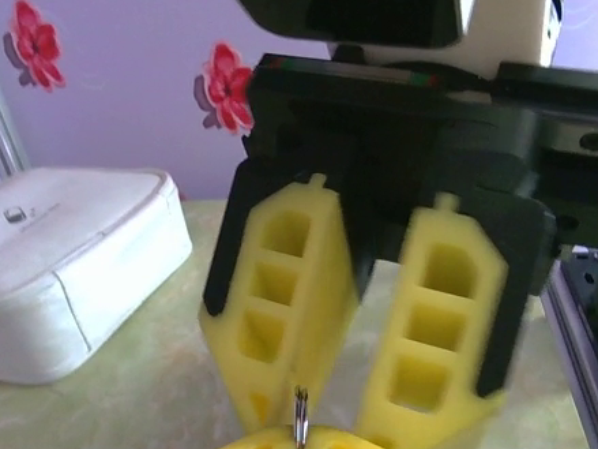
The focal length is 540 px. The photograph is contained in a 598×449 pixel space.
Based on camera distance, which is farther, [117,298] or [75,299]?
[117,298]

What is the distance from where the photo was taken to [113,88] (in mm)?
752

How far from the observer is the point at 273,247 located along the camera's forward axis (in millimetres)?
125

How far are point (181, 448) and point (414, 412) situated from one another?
1.013 feet

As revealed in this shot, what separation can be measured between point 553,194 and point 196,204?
63.9cm

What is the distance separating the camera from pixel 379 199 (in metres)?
0.149

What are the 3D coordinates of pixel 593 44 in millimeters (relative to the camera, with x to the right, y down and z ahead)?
(331, -202, 611)

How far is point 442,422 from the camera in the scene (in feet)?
0.330

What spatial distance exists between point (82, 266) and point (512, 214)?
416 mm

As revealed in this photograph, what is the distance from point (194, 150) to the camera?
2.535ft

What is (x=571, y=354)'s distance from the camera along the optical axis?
0.403 meters

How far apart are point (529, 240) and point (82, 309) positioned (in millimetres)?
425

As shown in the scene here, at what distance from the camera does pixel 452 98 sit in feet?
0.402

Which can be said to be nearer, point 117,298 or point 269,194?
point 269,194

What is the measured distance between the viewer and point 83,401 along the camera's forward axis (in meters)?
0.420

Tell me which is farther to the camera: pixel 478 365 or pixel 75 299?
pixel 75 299

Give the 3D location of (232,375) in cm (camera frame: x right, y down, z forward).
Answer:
(-1.5, 3.3, 11.5)

